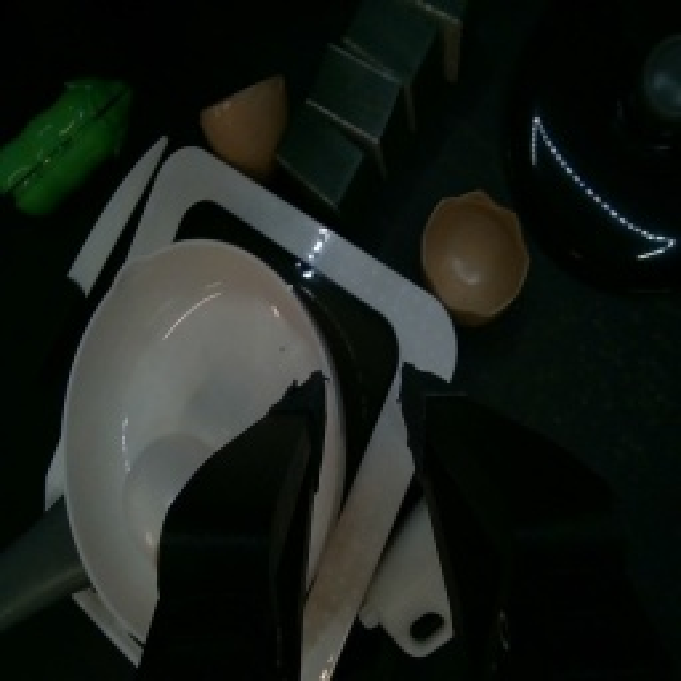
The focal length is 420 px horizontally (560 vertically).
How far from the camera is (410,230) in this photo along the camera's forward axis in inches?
5.33

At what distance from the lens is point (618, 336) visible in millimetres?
122

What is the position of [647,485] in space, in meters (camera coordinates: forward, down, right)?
(0.116, 0.031, 0.086)

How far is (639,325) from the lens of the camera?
0.121m

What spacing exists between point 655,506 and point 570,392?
1.24 inches

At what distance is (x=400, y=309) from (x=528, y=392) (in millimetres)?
45

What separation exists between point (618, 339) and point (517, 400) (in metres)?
0.032

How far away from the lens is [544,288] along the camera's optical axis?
127mm

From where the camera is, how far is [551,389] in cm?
12.4

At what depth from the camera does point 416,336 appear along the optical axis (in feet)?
0.370

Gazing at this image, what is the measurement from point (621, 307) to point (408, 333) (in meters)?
0.065

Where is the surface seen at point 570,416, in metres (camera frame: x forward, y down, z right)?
(0.122, 0.017, 0.067)

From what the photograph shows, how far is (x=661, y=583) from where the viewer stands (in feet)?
0.373

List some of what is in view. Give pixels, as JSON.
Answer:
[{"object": "cream pan", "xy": [200, 403]}]

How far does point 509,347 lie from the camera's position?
0.127 m
